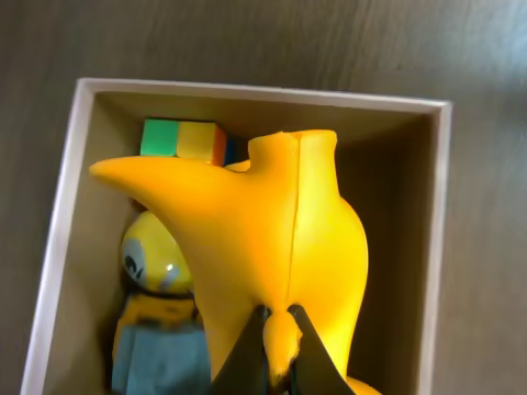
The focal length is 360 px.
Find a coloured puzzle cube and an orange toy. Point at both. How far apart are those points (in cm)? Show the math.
Coloured puzzle cube: at (182, 138), depth ≈ 23.1 cm
Orange toy: at (260, 219), depth ≈ 9.7 cm
Gap across the image ≈ 7.4 cm
Depth gap = 23.1 − 9.7 = 13.4 cm
Total distance = √(gap across the image² + depth gap²) = √(7.4² + 13.4²) = 15.3 cm
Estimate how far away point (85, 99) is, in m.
0.192
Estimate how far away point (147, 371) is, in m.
0.191
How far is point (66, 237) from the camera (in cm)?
18.8
